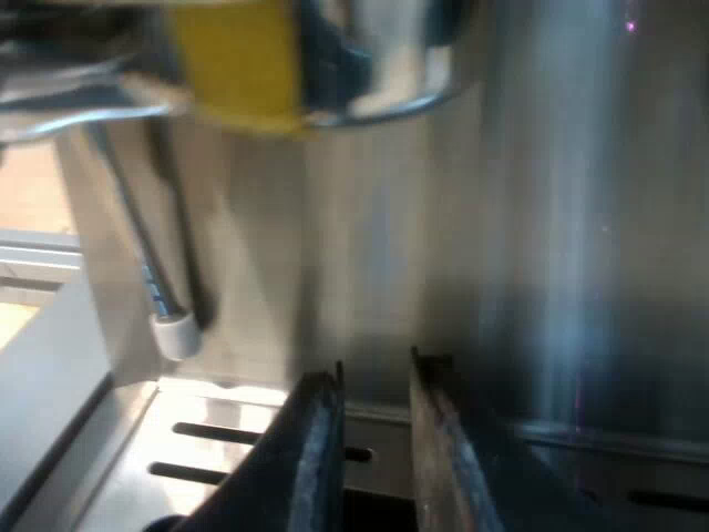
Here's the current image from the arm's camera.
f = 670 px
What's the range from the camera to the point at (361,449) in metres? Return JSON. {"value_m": 0.211}
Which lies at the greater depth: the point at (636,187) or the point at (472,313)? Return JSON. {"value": "point at (472,313)"}
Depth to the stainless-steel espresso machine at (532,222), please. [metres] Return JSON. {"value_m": 0.180}
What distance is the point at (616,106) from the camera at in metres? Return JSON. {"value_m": 0.160}
